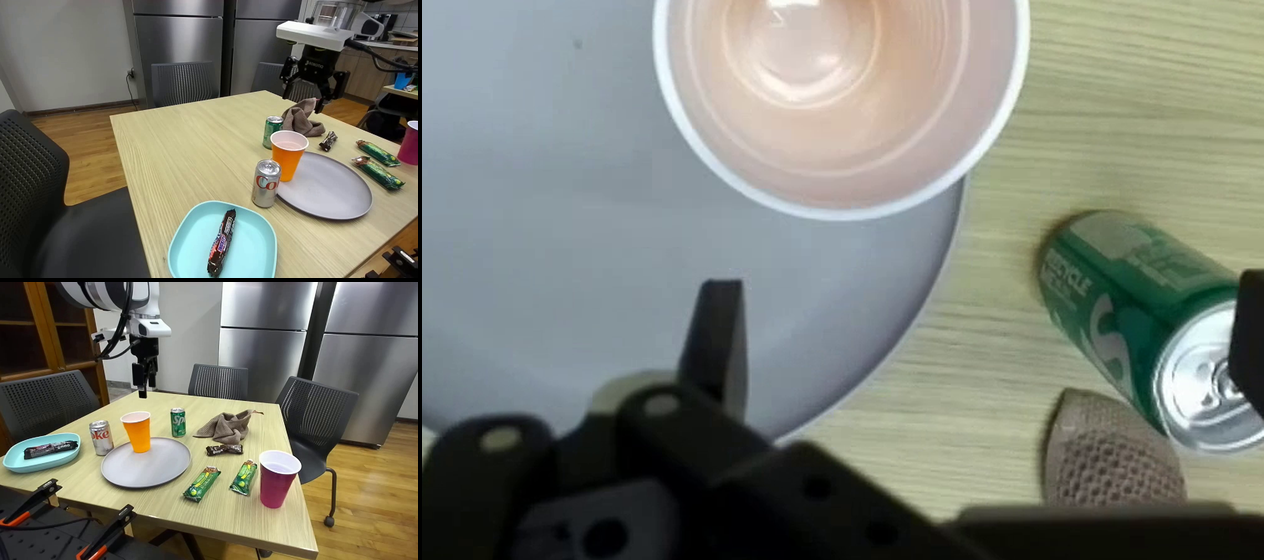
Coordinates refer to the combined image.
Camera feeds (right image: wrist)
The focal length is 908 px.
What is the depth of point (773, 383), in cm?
37.3
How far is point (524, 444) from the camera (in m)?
0.10
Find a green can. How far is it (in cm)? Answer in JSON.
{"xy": [1122, 306], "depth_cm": 30.2}
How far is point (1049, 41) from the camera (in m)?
0.35
